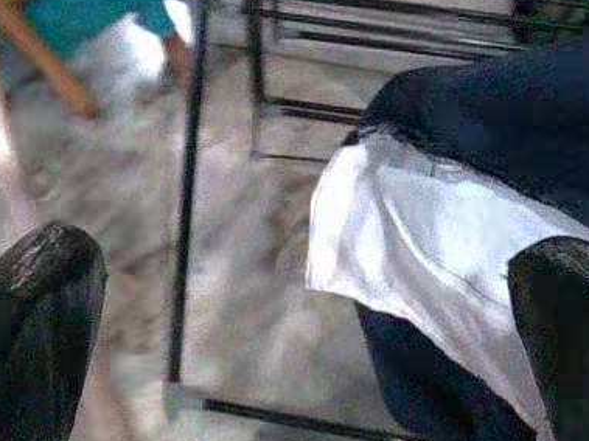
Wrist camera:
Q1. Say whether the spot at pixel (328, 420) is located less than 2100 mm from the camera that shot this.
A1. yep

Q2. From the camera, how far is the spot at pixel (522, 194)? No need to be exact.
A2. 257 mm.

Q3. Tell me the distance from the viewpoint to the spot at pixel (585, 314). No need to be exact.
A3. Its depth is about 81 mm.

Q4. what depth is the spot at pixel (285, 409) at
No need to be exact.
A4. Estimated at 865 mm.

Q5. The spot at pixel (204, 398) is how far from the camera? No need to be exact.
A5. 847 mm, roughly.

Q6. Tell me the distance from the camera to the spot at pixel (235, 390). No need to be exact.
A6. I'd say 877 mm.

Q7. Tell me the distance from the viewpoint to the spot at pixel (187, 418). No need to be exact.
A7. Around 837 mm.

